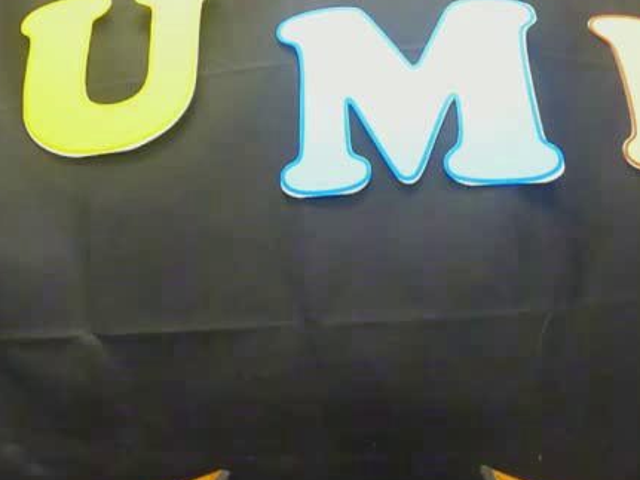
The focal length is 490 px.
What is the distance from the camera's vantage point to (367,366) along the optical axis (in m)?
0.591

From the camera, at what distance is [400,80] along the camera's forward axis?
58.8 cm

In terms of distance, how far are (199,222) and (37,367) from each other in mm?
349

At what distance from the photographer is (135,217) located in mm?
619

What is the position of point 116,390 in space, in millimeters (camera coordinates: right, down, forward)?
(-292, 232, 613)

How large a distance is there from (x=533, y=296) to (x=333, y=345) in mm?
267

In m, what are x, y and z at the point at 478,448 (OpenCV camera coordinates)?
(0.214, 0.321, 0.578)

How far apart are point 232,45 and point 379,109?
0.232m

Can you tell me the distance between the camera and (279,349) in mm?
603

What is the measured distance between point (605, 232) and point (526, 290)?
0.478 feet

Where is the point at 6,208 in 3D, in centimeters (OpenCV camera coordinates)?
(-46.0, -6.7, 60.7)

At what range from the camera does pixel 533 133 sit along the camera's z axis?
568 mm

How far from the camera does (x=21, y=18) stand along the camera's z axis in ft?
1.999

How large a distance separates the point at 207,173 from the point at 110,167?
5.61 inches

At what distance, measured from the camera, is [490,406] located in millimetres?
577

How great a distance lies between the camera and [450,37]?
58.3cm

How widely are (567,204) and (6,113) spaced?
0.817 meters

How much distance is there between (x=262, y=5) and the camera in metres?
0.617
